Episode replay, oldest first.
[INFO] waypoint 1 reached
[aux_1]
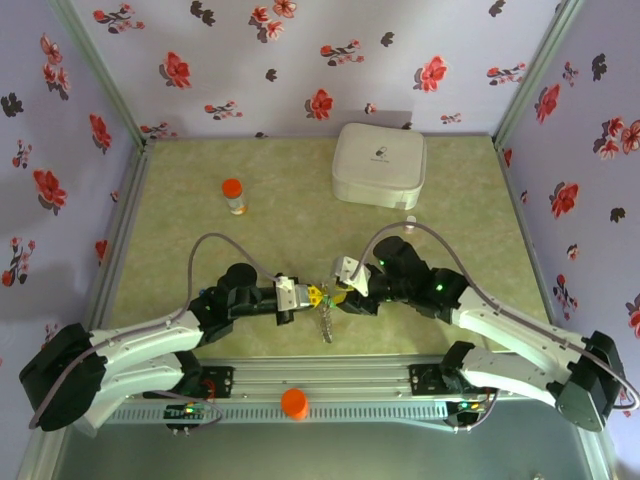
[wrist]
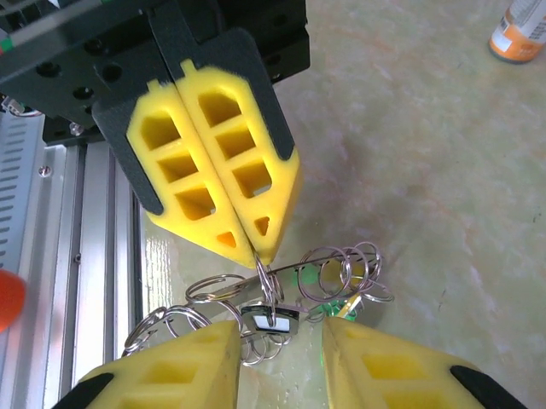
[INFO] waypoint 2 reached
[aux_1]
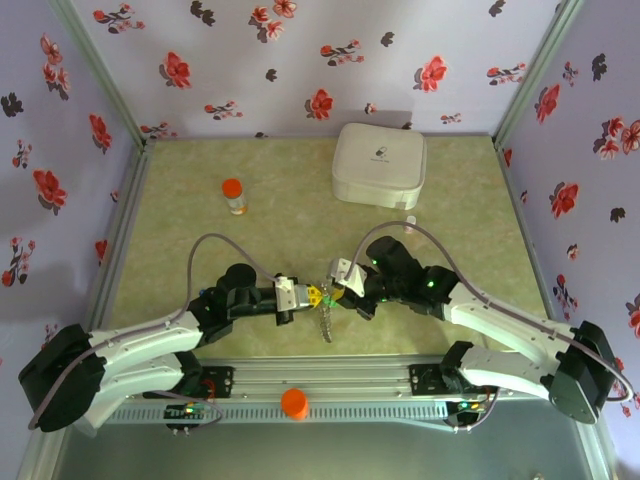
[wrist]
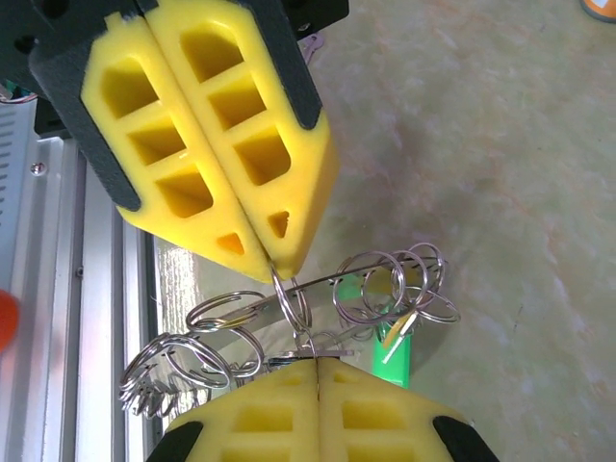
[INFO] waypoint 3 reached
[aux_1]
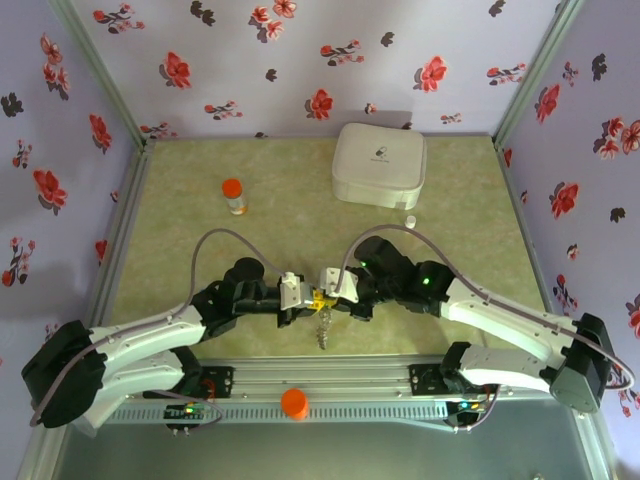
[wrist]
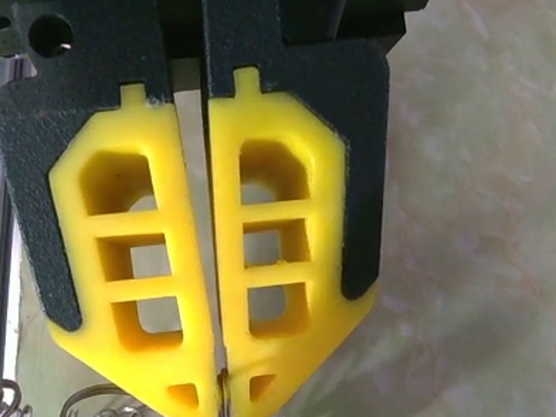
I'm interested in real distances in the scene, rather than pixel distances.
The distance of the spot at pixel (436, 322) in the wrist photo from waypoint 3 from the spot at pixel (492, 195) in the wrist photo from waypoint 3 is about 8.4 centimeters.
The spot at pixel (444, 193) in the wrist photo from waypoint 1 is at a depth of 29.6 centimeters.
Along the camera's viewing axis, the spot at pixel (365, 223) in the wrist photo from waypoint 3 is 9.0 centimeters out.
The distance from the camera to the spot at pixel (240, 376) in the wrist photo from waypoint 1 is 23.1 centimeters.
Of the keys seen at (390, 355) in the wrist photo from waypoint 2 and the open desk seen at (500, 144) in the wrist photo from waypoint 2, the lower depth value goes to the keys.
